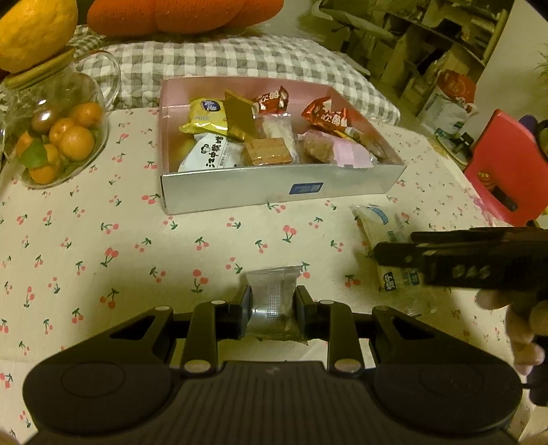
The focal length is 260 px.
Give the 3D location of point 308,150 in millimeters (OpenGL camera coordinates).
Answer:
(42, 93, -278)

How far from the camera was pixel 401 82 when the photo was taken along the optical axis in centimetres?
180.5

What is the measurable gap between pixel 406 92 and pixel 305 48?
1.75 metres

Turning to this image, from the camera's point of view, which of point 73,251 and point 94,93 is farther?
point 94,93

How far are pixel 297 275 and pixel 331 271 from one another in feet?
0.21

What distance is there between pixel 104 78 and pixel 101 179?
16.2cm

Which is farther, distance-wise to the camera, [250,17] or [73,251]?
[250,17]

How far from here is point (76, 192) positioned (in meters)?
0.20

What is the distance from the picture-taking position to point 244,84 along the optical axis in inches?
12.22

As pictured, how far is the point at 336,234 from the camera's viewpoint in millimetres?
230

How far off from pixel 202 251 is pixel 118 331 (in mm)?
124

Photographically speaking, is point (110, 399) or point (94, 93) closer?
point (110, 399)

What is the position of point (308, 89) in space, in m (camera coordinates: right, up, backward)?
(0.056, 0.219, -0.345)

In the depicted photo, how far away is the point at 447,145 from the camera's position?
1.34 m

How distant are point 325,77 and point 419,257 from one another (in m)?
0.35

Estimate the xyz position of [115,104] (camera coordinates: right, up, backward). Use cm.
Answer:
(-21.3, 17.5, -26.8)

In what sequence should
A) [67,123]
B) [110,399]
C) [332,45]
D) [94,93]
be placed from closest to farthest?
[110,399]
[67,123]
[94,93]
[332,45]

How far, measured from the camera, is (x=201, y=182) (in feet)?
0.61

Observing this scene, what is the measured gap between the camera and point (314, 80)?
0.35 metres

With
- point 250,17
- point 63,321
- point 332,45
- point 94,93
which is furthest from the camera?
point 332,45

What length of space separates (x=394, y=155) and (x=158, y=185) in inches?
10.14

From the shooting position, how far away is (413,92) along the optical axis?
152.3 cm

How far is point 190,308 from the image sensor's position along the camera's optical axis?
16.6cm
